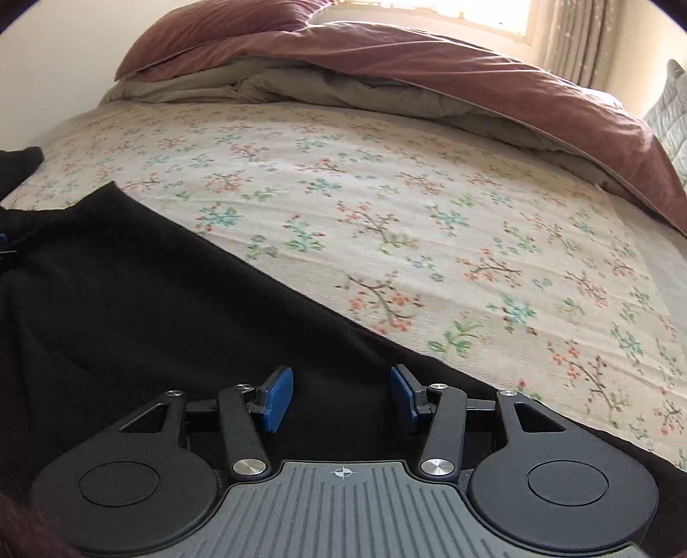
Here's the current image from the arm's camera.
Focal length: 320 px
distance between the pants @ (129, 308) and the spot at pixel (507, 219) (cm): 35.6
spatial distance the spot at pixel (294, 83) to the floral sheet @ (429, 215) (cm): 49.3
closer one (the spot at pixel (294, 83), the floral sheet @ (429, 215)): floral sheet @ (429, 215)
